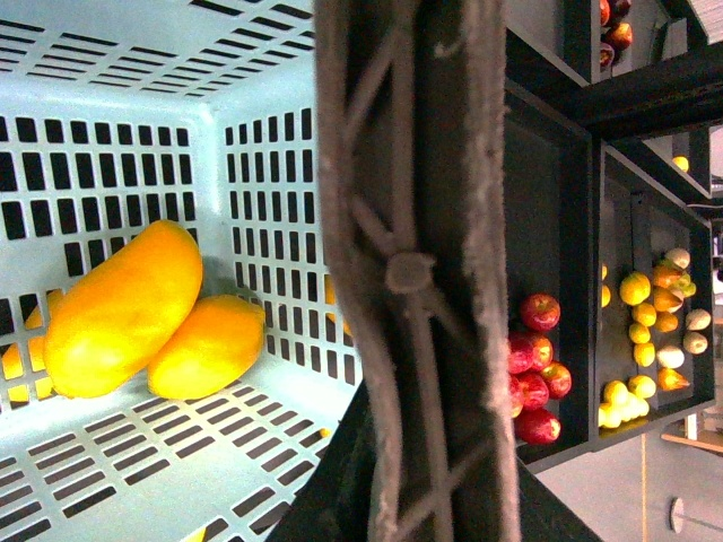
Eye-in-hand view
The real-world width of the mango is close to 2.3 inches.
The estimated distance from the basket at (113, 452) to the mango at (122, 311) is 3.3 inches.
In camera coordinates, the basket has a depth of 10.0 inches.
